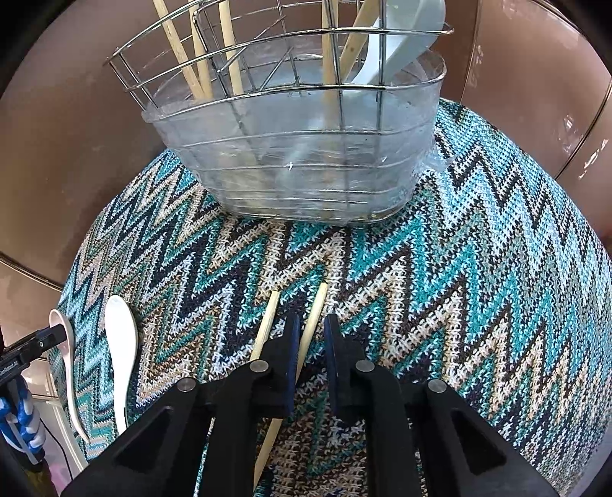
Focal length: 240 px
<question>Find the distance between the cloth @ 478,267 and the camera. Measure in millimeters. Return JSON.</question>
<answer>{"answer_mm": 121}</answer>
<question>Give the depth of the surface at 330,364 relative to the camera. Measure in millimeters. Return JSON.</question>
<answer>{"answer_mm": 86}</answer>
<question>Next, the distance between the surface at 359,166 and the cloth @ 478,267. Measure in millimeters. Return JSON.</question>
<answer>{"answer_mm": 100}</answer>
